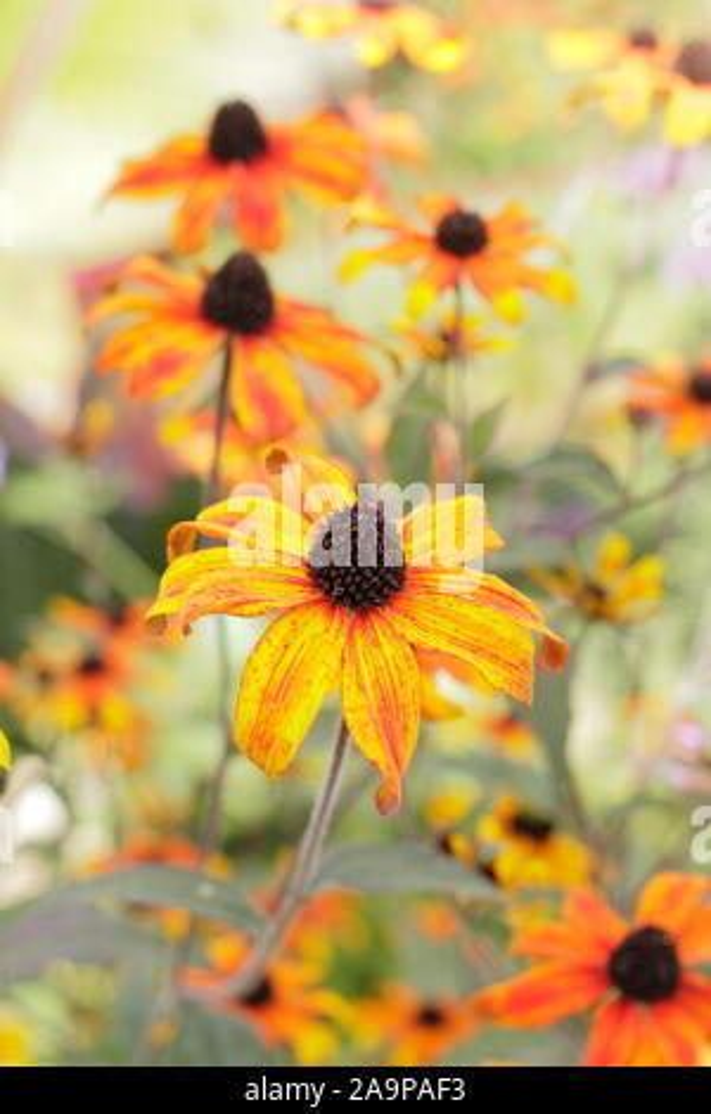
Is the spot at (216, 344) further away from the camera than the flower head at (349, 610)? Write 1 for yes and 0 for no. 1
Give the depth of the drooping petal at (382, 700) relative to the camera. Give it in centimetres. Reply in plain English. Approximately 25.2 centimetres.
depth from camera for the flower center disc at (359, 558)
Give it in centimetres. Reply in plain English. Its depth is about 26.6 centimetres.
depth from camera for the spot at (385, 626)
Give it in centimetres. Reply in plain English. It's 26.1 centimetres away.
